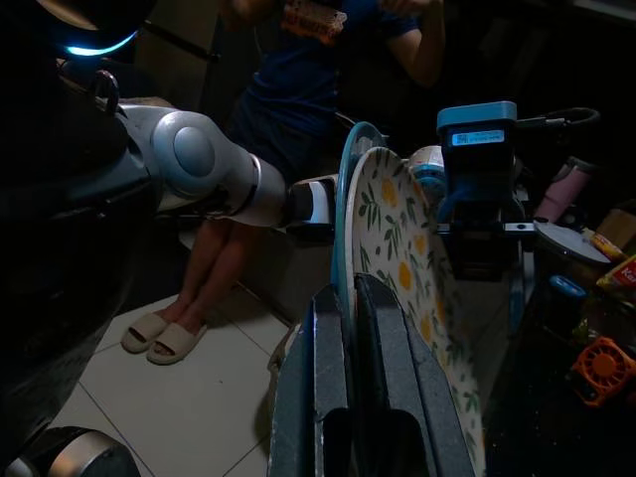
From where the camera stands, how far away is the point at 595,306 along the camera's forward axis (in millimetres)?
843

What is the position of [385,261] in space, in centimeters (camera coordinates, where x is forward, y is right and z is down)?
(18.1, 3.1, 1.3)

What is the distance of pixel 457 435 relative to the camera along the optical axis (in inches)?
2.60

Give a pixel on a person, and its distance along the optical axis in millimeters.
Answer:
(299, 88), 1068 millimeters

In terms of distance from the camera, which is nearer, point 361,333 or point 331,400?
point 331,400

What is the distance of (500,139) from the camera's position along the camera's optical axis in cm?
25.6

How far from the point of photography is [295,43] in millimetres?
1027

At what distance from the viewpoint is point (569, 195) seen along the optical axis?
1192mm

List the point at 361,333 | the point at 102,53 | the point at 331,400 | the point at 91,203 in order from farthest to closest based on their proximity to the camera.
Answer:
the point at 91,203 → the point at 102,53 → the point at 361,333 → the point at 331,400

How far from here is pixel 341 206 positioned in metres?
0.12

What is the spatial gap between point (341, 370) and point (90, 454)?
0.49 metres

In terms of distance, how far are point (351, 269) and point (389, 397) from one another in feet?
0.13

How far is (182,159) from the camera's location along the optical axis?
10.77 inches

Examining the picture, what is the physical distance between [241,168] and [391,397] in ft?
0.94

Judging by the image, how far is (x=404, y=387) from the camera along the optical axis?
70mm

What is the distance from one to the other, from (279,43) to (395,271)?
1036mm

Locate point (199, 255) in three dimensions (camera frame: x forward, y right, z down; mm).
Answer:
(1357, -400, 78)

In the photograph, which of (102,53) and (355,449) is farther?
(102,53)
